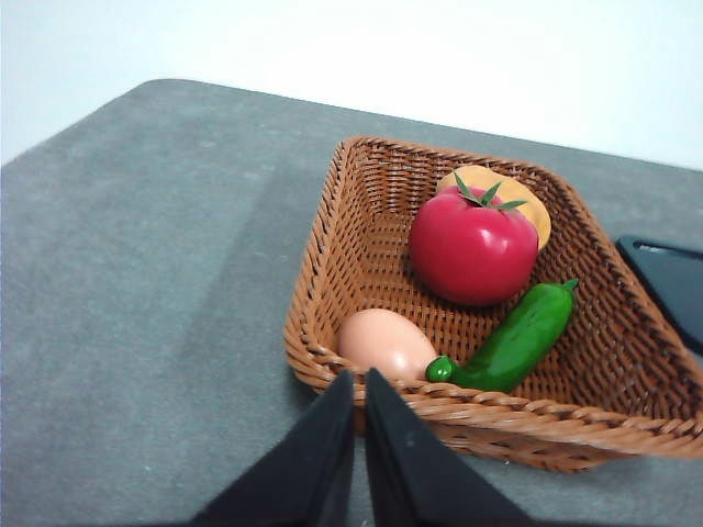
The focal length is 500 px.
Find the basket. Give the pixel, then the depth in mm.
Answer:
(331, 231), 285 mm

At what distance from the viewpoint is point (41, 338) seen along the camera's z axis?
0.268 meters

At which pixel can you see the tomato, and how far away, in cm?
(472, 247), 30.2 cm

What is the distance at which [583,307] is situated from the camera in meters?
0.313

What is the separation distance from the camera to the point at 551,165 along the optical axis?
0.649 meters

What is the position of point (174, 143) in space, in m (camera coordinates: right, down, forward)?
(-0.189, -0.123, 0.509)

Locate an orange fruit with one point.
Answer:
[527,198]

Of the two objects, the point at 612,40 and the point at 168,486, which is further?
the point at 612,40

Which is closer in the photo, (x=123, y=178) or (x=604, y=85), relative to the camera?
(x=123, y=178)

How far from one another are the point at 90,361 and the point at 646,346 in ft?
0.949

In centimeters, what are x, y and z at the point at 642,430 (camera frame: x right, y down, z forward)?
(11.3, 6.7, 20.1)

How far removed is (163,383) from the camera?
257mm

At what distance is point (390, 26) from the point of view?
644 millimetres

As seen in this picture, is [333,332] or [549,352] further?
[549,352]

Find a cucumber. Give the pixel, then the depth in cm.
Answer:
(516, 339), 27.4 cm

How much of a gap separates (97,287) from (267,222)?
0.139m

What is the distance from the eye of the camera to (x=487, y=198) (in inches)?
12.64

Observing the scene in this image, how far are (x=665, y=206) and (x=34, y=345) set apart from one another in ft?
2.071

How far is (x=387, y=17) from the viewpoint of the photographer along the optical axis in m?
0.639

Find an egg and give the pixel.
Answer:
(385, 342)

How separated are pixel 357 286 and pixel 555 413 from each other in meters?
0.157

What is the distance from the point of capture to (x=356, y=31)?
2.130 feet
